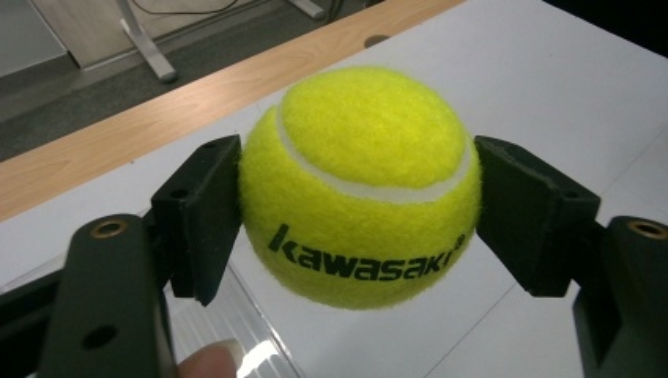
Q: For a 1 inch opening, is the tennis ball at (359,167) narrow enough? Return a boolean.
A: false
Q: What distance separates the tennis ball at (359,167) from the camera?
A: 8.1 centimetres
